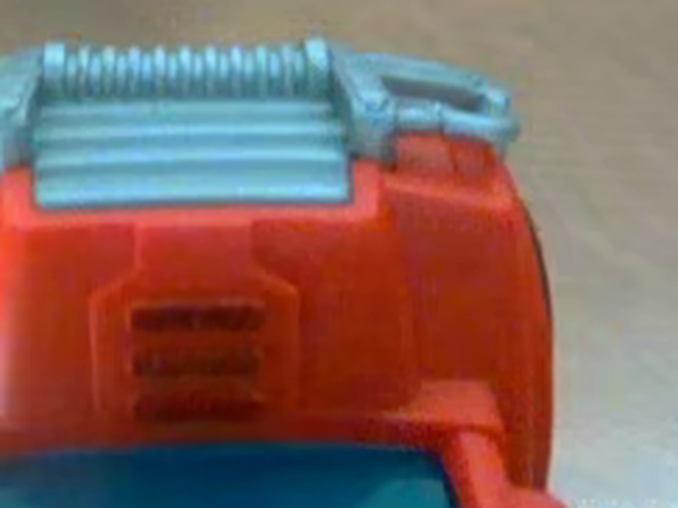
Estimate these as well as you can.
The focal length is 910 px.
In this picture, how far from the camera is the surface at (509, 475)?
Estimated at 79 millimetres.

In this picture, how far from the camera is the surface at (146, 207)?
Estimated at 69 millimetres.

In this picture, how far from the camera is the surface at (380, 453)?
Estimated at 74 millimetres.

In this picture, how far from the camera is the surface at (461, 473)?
Estimated at 73 millimetres.

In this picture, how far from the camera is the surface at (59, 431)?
Estimated at 68 millimetres.

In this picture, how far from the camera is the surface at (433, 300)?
Estimated at 77 millimetres.

